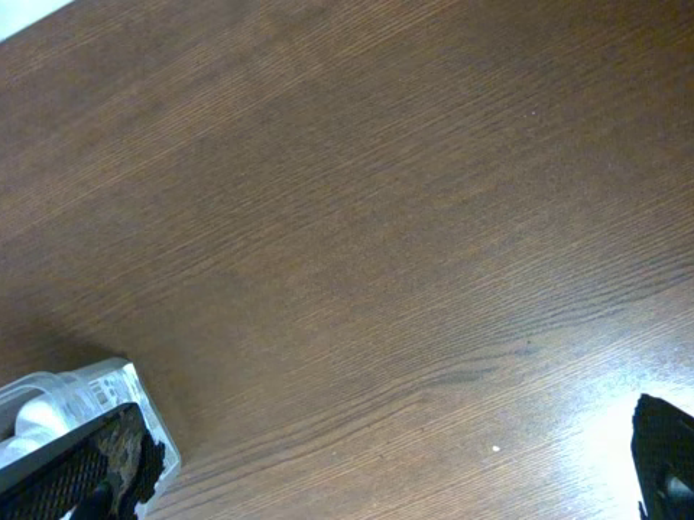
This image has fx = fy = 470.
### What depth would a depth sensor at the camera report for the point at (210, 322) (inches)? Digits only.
15.5

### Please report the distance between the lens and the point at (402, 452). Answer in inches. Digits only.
15.0

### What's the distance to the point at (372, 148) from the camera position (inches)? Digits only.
14.7

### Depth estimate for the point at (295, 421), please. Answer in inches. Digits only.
15.4

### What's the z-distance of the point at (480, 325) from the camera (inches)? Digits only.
14.6

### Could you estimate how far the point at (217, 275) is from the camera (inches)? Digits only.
15.4

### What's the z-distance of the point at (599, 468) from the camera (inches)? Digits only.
14.4

